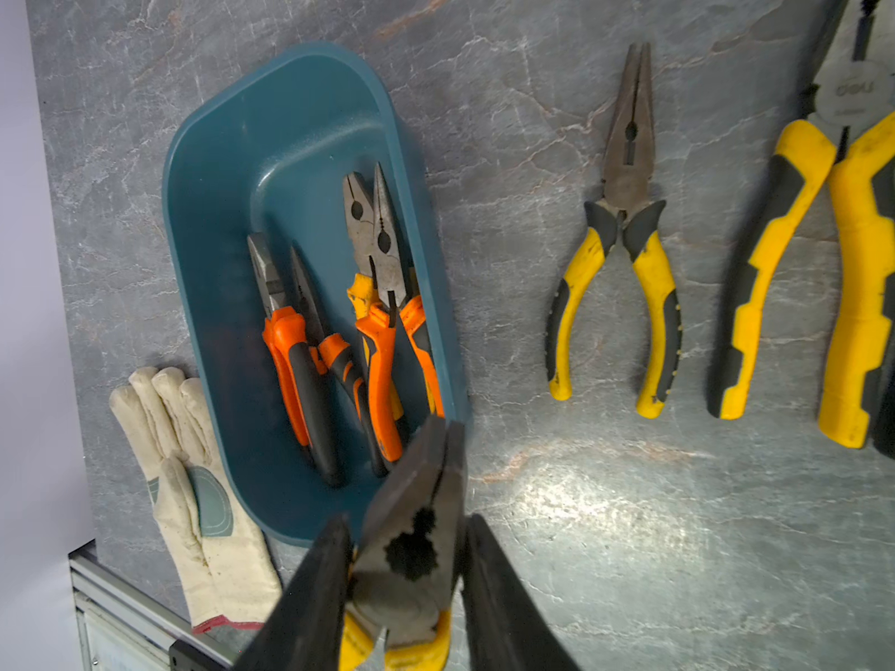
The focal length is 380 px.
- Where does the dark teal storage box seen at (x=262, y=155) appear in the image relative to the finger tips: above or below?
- The dark teal storage box seen at (x=262, y=155) appears above the finger tips in the image.
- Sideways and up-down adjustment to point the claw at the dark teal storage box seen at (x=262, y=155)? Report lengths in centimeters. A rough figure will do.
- Needs 10 cm left and 7 cm up to point at the dark teal storage box.
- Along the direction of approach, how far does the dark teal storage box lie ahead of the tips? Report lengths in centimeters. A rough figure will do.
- 21 cm from the fingertips.
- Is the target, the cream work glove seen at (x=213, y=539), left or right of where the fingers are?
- Looks like left.
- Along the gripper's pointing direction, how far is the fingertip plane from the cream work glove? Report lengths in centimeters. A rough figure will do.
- Something like 17 cm.
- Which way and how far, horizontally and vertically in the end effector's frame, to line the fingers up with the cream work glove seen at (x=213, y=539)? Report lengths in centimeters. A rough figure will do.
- To line the gripper up with the cream work glove seen at (x=213, y=539) in its own frame, it should move 18 cm left and 24 cm down.
